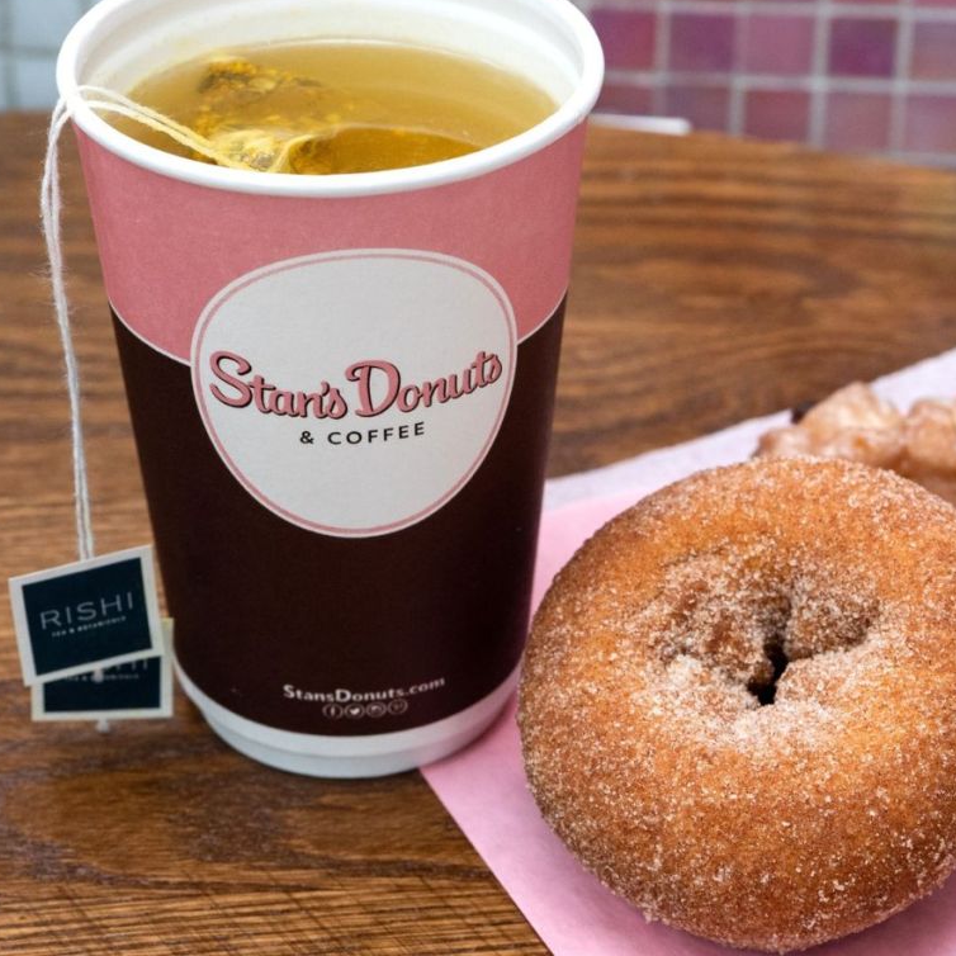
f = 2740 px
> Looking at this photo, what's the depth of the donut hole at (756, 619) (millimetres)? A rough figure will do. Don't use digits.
four hundred seventy-nine millimetres
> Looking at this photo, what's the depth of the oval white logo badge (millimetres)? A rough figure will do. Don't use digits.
four hundred forty-three millimetres
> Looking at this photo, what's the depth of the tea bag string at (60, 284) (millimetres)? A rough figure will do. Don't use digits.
four hundred sixty-three millimetres
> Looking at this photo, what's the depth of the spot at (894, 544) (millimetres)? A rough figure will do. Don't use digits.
four hundred seventy-five millimetres
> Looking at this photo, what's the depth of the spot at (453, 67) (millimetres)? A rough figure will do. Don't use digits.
four hundred eighty-five millimetres
